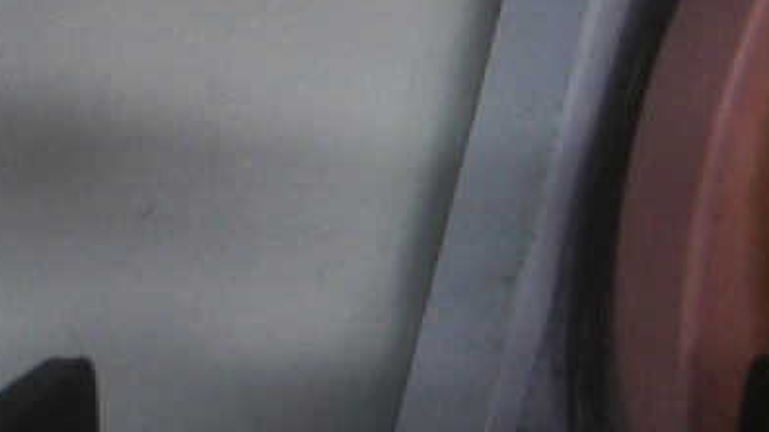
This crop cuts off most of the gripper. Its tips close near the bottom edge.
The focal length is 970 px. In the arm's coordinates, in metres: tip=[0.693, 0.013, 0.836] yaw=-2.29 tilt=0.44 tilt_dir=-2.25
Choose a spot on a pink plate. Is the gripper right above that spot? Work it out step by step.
Pink plate: at (762, 14)
Spot straight below the gripper: (230, 202)
Gap right in the picture ≈ 0.054 m
Gap up in the picture ≈ 0.047 m
Picture right, in the arm's axes = (cos(yaw), sin(yaw)) = (cos(-2.29), sin(-2.29)) = (-0.659, -0.752)
Picture up, in the arm's axes = (-sin(yaw), cos(yaw)) = (0.752, -0.659)
Move = gap right × picture right + gap up × picture up = 0.054 × (-0.659, -0.752) + 0.047 × (0.752, -0.659) = (0.000, -0.072) m
Goal = tip + move = (0.693, 0.013) + (0.000, -0.072) = (0.693, -0.059) m
Distance to move = √(0.000² + (-0.072)²) = 0.072 m
Lined up (within 0.02 m)? 0.072 ≥ 0.02, so no
